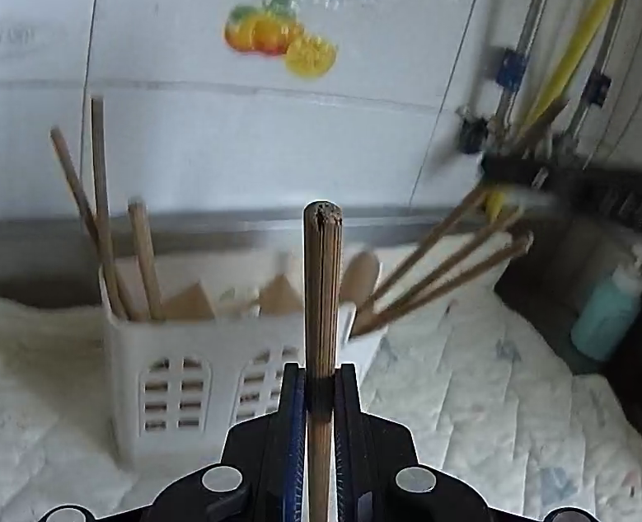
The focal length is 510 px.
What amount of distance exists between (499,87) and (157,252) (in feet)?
1.259

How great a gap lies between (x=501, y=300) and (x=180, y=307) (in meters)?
0.461

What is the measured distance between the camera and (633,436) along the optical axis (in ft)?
1.511

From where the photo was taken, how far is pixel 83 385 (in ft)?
1.215

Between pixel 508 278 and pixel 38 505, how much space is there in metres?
0.608

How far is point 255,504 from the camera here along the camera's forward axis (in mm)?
78

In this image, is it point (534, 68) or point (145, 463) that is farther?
point (534, 68)

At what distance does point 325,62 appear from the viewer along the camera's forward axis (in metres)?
0.399

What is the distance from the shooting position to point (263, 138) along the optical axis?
16.37 inches

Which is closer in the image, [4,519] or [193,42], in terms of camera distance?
[4,519]

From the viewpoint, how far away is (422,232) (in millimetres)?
532

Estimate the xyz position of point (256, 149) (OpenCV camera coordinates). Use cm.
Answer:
(-5.4, -9.4, 41.9)

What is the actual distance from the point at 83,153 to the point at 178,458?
0.235m

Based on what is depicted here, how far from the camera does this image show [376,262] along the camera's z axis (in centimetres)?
37.3

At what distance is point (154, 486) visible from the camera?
31.7 centimetres

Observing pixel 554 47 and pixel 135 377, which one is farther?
pixel 554 47

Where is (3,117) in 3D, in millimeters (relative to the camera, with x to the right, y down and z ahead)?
(-228, -102, 303)

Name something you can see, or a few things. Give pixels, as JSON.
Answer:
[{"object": "chopstick", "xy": [320, 295]}]
